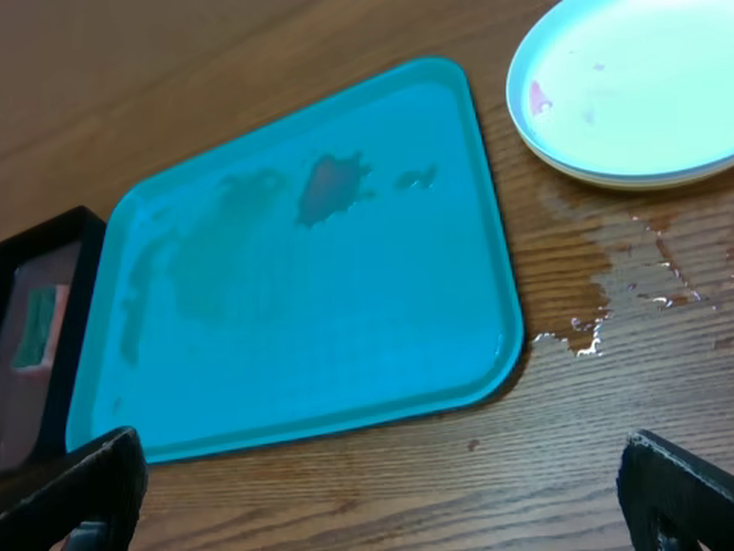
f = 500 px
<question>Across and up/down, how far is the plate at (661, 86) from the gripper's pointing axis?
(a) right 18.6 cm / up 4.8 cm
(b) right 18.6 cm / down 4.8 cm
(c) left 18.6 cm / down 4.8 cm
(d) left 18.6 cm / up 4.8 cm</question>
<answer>(a) right 18.6 cm / up 4.8 cm</answer>
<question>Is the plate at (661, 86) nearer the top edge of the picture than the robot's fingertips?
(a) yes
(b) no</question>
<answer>(a) yes</answer>
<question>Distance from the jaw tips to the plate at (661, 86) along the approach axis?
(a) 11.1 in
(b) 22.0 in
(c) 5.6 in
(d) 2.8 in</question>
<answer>(a) 11.1 in</answer>
